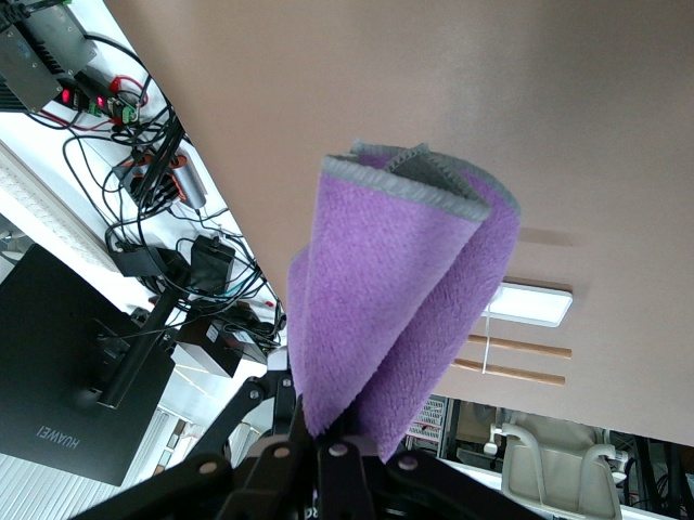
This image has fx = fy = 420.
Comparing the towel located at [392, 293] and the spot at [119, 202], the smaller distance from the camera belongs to the towel located at [392, 293].
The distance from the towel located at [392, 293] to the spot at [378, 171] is 35 mm.
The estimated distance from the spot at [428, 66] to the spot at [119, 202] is 656 mm.
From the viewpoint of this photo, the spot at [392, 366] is 143 mm away.
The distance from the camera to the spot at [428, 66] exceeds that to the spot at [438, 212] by 302 mm.
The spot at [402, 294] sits 122 mm from the camera.
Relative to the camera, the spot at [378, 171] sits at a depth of 114 mm.
